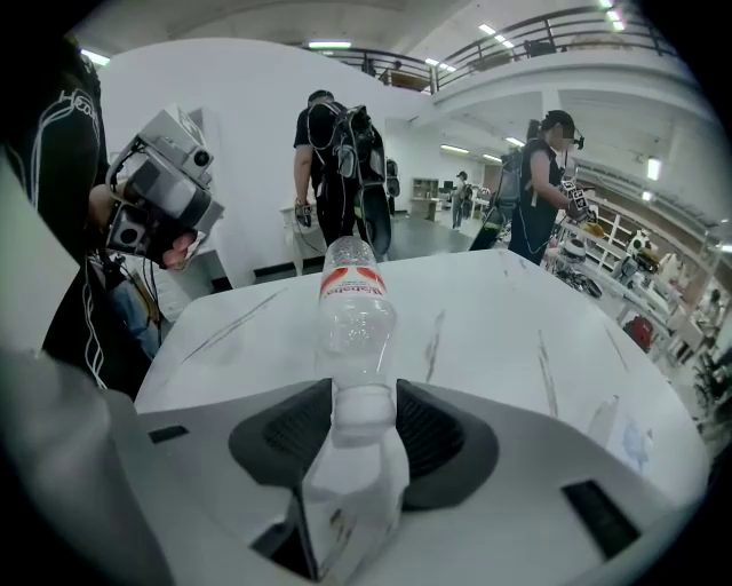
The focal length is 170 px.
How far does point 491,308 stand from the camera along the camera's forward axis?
19.2 cm

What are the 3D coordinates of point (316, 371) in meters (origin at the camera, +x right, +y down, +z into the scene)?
(-0.041, 0.062, 0.139)

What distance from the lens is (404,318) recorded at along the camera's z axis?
0.616 ft

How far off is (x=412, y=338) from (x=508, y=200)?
46.40 inches

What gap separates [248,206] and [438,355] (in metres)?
2.072

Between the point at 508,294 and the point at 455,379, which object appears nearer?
the point at 455,379

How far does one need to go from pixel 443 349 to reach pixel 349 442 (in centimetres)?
11.2

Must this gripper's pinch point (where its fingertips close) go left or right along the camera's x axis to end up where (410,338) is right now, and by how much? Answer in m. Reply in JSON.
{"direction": "right", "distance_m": 0.052}

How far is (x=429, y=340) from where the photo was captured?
6.36 inches

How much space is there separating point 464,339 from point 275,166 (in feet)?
6.626

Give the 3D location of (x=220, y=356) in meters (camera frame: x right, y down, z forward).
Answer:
(-0.155, 0.062, 0.149)

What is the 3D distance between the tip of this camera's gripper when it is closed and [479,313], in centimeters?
17.2

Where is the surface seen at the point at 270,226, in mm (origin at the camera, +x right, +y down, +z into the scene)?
(-1019, -790, 1665)

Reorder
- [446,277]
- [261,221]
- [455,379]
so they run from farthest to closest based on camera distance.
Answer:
[261,221] > [446,277] > [455,379]

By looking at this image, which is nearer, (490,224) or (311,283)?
(311,283)

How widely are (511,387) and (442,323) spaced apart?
9.3 centimetres

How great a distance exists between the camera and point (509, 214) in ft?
2.674

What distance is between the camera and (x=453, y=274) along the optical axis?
0.263 m

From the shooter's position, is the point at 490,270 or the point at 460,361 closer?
the point at 460,361

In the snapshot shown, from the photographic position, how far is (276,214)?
1618mm

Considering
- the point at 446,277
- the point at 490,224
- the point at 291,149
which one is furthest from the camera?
the point at 291,149

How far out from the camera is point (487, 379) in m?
0.122

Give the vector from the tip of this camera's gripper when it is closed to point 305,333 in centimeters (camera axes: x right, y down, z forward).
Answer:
(-5.5, -1.6, 6.9)

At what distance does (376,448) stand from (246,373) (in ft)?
0.422

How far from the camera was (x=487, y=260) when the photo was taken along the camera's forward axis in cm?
30.8

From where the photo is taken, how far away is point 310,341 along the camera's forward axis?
0.167m
